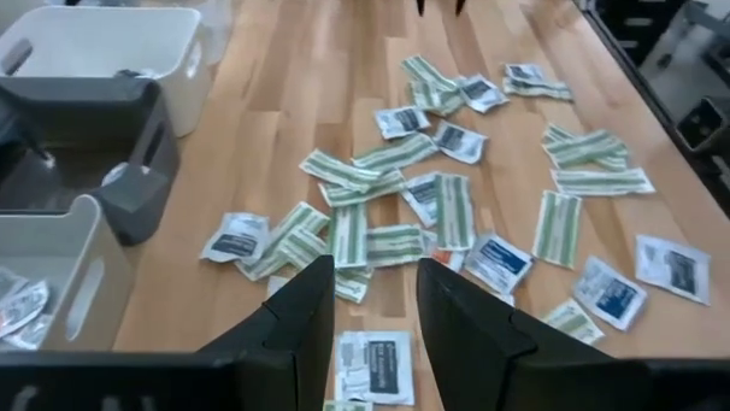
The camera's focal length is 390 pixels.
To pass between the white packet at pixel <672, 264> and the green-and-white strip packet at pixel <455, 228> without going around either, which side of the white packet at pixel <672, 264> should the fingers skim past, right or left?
Left
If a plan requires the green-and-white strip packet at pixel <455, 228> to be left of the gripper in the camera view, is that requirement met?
No
